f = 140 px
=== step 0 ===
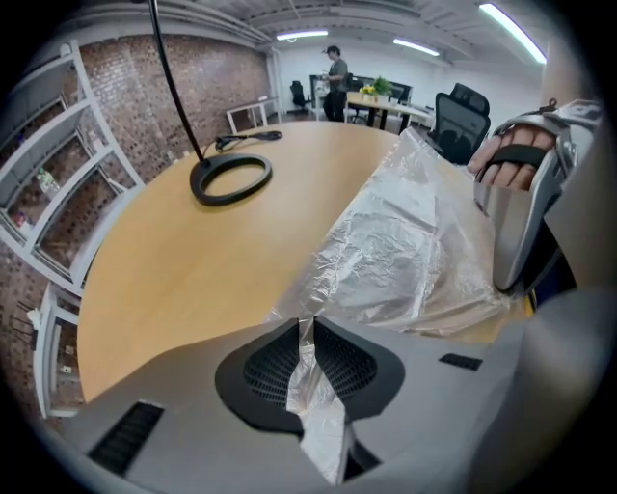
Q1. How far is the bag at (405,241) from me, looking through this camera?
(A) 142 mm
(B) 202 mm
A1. (A)

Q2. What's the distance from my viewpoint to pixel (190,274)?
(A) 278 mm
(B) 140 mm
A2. (B)

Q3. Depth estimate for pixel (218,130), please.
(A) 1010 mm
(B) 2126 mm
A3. (B)

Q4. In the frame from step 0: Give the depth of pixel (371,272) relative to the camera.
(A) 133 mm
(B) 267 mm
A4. (A)

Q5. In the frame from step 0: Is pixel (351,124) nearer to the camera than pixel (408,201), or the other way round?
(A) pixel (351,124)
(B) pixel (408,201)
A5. (B)

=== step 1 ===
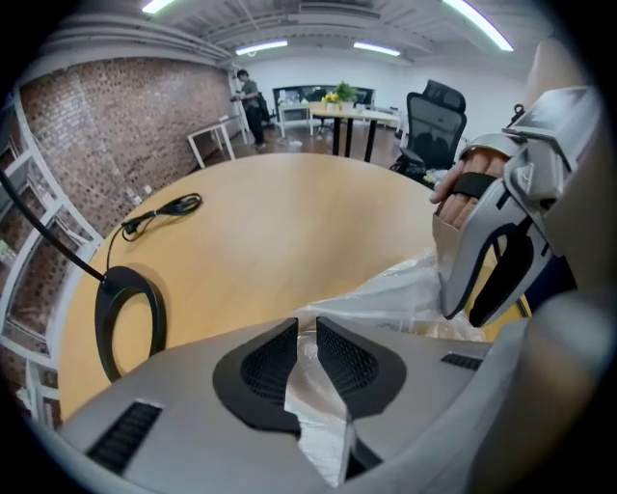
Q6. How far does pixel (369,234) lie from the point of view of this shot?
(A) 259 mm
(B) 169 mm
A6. (B)

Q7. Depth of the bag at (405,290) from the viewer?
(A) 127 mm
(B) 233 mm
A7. (A)

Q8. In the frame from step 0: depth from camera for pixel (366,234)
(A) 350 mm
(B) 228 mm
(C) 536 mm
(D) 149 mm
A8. (D)

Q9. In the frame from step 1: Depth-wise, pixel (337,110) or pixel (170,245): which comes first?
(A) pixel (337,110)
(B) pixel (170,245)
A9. (B)

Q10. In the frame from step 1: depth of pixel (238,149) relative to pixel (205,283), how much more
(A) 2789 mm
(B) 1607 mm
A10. (A)

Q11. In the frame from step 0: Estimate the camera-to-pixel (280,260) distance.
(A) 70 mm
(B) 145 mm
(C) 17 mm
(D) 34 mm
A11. (B)

